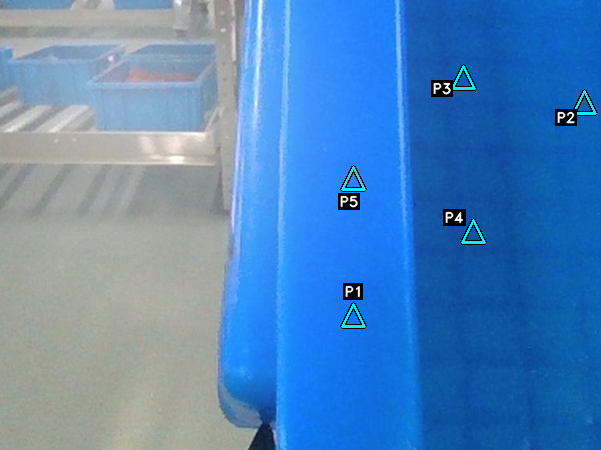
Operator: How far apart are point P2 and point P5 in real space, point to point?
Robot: 22.7 centimetres
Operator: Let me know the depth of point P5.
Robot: 7.4 centimetres
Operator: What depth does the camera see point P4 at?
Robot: 24.9 centimetres
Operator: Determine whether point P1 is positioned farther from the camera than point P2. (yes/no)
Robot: no
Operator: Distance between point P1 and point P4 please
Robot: 19.1 centimetres
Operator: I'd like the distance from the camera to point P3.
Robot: 27.3 centimetres
